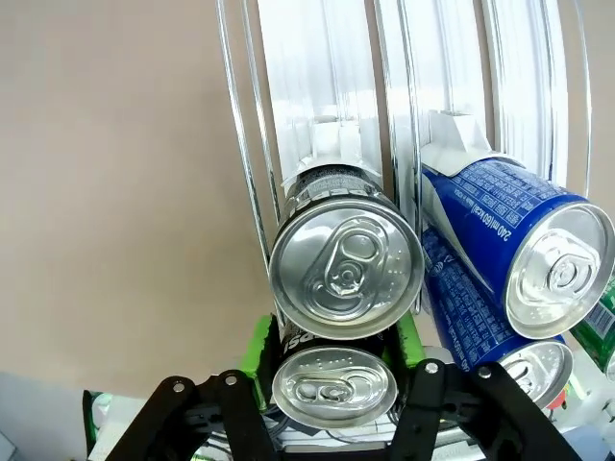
Prompt: Tell me the distance from the viewpoint to the point at column 406, row 167. Give it in millimeters.
Response: 218

Prompt: Distance between the point at column 363, row 135 and the point at column 228, row 272 please
Give it in millimeters.
Response: 140

Prompt: Which is at less depth: the point at column 228, row 272 or the point at column 465, row 138?
Response: point at column 465, row 138

Prompt: How much larger is the depth of the point at column 248, row 292 than that of the point at column 282, row 163? Give it in millimeters.
Response: 45

Prompt: Distance between the point at column 282, row 163 and the point at column 248, row 292 please
Give it in millimeters.
Response: 106

